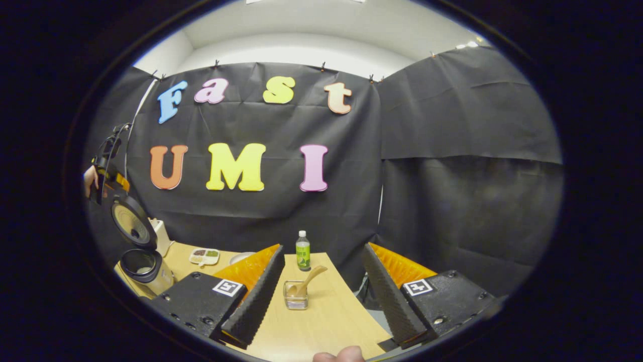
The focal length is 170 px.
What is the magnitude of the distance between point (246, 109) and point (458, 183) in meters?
1.254

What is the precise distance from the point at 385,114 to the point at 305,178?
2.564ft

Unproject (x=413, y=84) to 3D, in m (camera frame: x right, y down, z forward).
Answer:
(0.611, -0.759, 0.742)

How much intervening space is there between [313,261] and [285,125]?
2.916ft

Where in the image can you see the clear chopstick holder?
[296,295]

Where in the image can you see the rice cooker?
[143, 269]

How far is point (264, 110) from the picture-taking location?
874mm

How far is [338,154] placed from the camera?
0.987 meters

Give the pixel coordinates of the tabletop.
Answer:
(322, 316)

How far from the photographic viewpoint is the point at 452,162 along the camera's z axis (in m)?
0.578

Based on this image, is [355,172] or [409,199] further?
[355,172]

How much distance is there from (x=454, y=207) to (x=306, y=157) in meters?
0.868

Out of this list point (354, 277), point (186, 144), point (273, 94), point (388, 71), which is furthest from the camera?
point (388, 71)

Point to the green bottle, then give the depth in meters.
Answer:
[303, 250], 0.636 meters

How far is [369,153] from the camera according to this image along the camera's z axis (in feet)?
3.371

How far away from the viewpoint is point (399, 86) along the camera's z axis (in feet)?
2.806

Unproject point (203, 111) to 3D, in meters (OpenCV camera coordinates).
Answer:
(-0.755, -0.524, 0.714)

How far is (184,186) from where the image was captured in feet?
2.325

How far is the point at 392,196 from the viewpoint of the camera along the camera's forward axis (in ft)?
3.097

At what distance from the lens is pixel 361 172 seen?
1.020m

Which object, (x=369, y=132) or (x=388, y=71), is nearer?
(x=369, y=132)
